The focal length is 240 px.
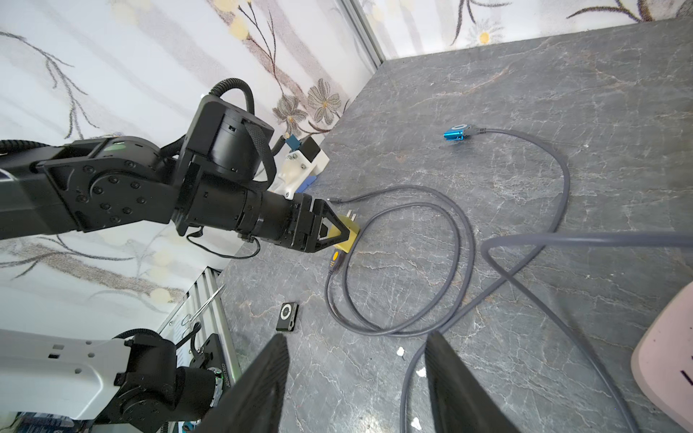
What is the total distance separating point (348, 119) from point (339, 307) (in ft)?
1.49

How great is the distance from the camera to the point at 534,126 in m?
0.33

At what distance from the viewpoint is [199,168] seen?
0.23m

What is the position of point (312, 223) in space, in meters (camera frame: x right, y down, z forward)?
(-0.048, 0.015, 0.303)

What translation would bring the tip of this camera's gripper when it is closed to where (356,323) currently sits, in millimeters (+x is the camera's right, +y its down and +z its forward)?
(6, 92, 234)

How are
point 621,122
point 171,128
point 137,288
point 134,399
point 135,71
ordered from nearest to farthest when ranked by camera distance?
1. point 621,122
2. point 134,399
3. point 135,71
4. point 171,128
5. point 137,288

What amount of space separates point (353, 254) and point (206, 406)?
1.013 feet

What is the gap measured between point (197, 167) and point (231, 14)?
0.47m

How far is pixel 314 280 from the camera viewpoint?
41.5 cm

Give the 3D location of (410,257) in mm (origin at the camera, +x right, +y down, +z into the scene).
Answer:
(81, 59, 333)

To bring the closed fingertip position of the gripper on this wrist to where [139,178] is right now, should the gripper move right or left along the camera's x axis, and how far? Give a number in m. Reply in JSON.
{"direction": "left", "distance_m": 0.176}

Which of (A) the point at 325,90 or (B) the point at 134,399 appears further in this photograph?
(A) the point at 325,90

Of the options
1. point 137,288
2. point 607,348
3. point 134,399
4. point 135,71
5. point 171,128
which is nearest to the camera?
point 607,348

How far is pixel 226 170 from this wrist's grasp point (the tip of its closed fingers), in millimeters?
203

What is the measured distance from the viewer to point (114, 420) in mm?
287

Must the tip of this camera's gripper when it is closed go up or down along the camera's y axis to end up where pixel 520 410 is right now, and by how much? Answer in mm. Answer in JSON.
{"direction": "down", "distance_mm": 105}

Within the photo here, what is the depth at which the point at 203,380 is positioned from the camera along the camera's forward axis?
382mm

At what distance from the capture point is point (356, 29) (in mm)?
679

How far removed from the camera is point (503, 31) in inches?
18.58

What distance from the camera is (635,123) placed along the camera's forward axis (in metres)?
0.26

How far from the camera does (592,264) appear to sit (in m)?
0.22

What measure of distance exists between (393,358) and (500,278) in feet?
0.47

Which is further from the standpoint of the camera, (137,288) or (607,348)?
(137,288)

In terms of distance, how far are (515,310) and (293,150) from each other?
0.32m

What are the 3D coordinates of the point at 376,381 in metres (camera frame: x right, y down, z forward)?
(0.029, 0.182, 0.277)

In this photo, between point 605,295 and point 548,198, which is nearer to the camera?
point 605,295

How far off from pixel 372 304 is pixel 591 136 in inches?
12.60
